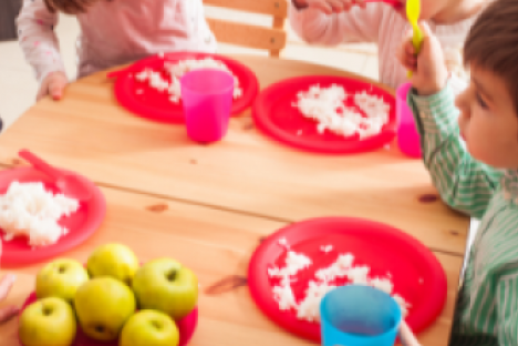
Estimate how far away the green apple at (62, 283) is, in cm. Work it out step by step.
Edge pixels: (35, 279), (88, 279)
Actual size: about 7.0 cm
Apparent size = 88 - 35 = 53 px
Focal length: about 740 px
Depth = focal length * actual size / apparent size = 740 * 7.0 / 53 = 97.7 cm
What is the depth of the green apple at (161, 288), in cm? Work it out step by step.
Edge pixels: (132, 288), (198, 288)
Actual size: about 8.4 cm
Apparent size = 198 - 132 = 66 px
Depth = focal length * actual size / apparent size = 740 * 8.4 / 66 = 94.2 cm
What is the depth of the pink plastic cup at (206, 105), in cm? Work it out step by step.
Edge pixels: (206, 68), (206, 143)
Actual size: about 13.8 cm
Apparent size = 143 - 68 = 75 px
Depth = focal length * actual size / apparent size = 740 * 13.8 / 75 = 136.2 cm
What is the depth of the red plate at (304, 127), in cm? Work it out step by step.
Edge pixels: (252, 114), (395, 114)
Actual size: about 27.9 cm
Apparent size = 395 - 252 = 143 px
Depth = focal length * actual size / apparent size = 740 * 27.9 / 143 = 144.4 cm
